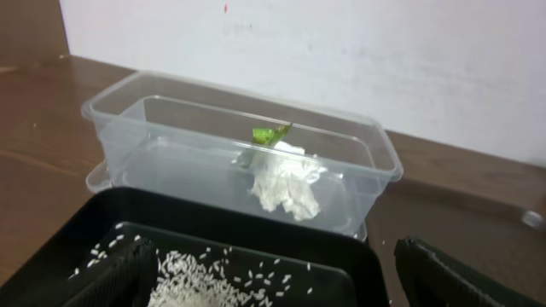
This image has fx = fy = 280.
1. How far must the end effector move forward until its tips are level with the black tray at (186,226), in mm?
146 millimeters
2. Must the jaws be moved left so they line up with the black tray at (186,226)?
yes
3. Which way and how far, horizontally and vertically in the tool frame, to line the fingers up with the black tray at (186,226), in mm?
left by 88 millimeters / down by 115 millimeters
